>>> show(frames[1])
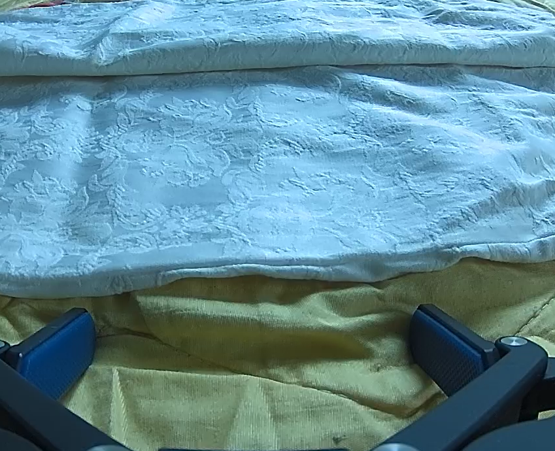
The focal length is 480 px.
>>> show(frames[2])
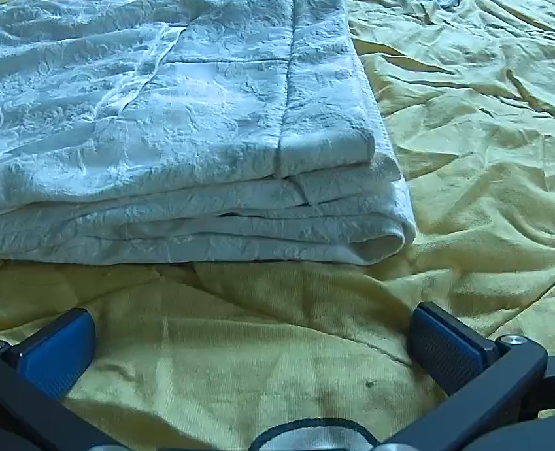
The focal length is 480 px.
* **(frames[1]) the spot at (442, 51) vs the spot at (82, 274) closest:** spot at (82, 274)
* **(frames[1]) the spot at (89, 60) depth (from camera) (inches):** 9
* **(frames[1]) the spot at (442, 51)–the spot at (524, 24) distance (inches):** 3
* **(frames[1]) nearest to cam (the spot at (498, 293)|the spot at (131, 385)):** spot at (131, 385)
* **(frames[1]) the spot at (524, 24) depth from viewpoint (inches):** 11
